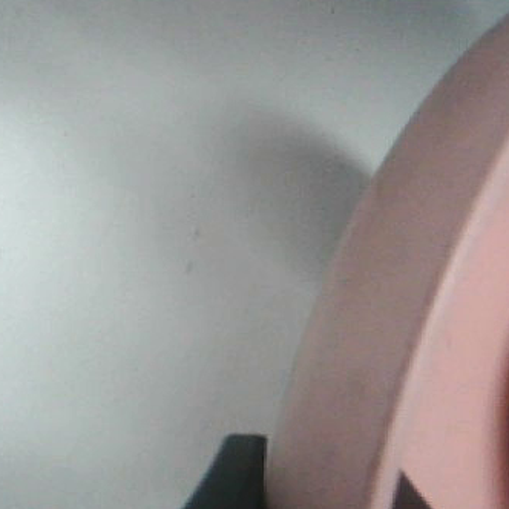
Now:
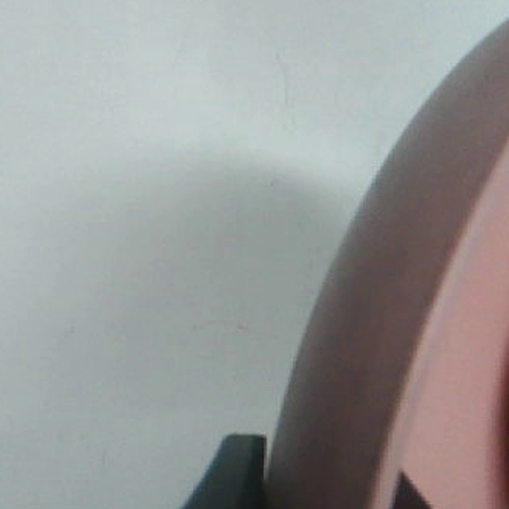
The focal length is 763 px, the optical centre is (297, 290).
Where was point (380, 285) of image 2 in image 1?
moved
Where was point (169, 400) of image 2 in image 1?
out of view
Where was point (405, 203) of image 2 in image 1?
moved
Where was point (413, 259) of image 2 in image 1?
moved
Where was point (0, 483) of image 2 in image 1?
out of view
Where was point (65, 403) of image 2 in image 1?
out of view
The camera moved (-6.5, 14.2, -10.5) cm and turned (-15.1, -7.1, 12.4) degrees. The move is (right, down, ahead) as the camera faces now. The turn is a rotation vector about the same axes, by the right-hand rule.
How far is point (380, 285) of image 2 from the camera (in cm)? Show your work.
In image 1: it moved, so can't triangulate
Depth by eye ≈ 8.2 cm
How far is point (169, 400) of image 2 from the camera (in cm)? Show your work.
In image 1: out of view, so can't triangulate
Depth by eye ≈ 28.7 cm
